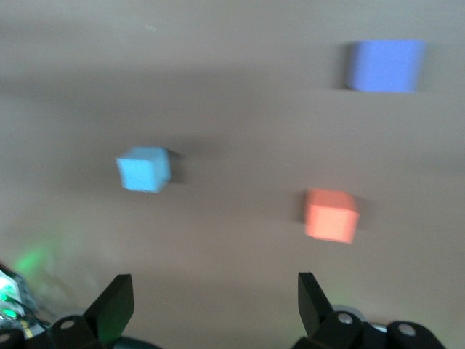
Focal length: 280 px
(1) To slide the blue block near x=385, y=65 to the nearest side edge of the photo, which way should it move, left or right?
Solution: right
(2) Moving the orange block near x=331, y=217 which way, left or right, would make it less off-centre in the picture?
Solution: left
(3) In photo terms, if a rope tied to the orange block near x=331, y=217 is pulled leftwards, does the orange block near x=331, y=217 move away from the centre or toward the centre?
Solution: toward the centre
